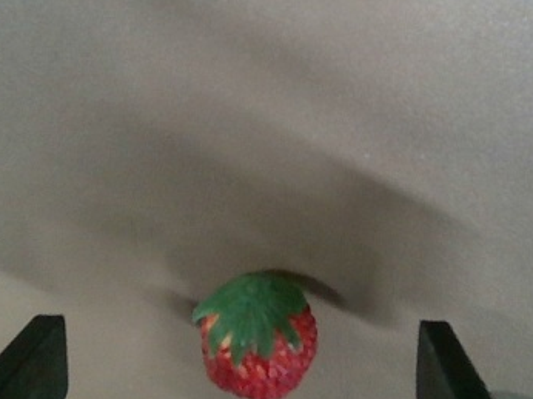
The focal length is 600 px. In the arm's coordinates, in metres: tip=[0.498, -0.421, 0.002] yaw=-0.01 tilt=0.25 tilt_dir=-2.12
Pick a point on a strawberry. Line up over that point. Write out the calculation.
Strawberry: at (256, 322)
Going straight down, the gripper lands at: (243, 354)
Error right in the picture ≈ 0.006 m
Error up in the picture ≈ 0.015 m
Picture right, in the arm's axes = (cos(yaw), sin(yaw)) = (cos(-0.01), sin(-0.01)) = (1.000, -0.010)
Picture up, in the arm's axes = (-sin(yaw), cos(yaw)) = (0.010, 1.000)
Move = error right × picture right + error up × picture up = 0.006 × (1.000, -0.010) + 0.015 × (0.010, 1.000) = (0.006, 0.015) m
New position = tip + move = (0.498, -0.421) + (0.006, 0.015) = (0.504, -0.406) m
Length of the move = √(0.006² + 0.015²) = 0.016 m
Lined up to begin with (within 0.02 m)? 0.016 < 0.02, so yes
